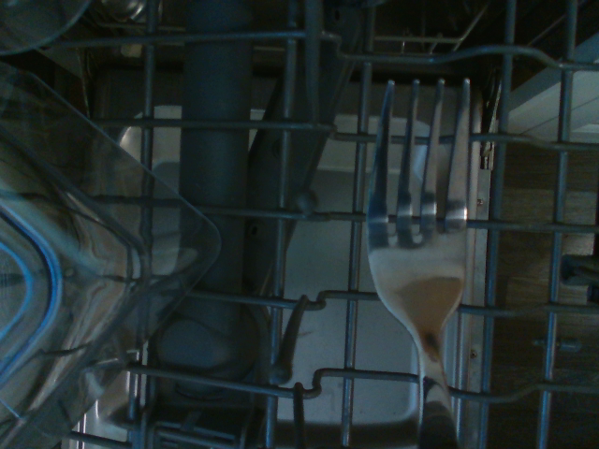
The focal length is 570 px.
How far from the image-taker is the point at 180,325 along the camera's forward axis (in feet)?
0.75

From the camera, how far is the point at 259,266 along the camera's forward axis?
0.813 ft

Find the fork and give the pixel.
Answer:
[418, 245]

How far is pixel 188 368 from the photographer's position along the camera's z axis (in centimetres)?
22.6

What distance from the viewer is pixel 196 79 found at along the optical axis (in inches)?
8.59

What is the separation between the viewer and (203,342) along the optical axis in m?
0.23
